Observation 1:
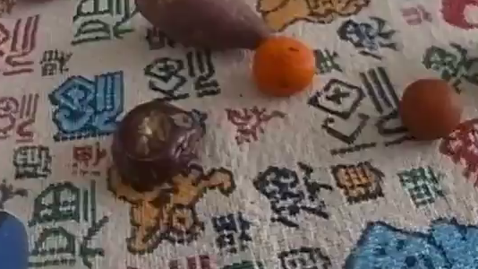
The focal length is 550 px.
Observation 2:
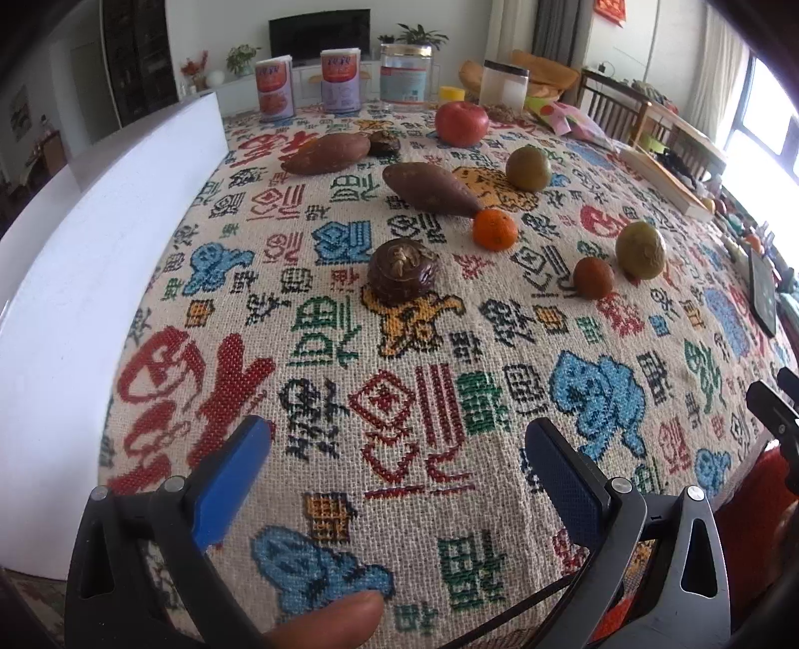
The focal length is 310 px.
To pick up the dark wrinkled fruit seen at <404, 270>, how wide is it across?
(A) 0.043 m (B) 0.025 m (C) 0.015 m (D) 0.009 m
(A) 0.043 m
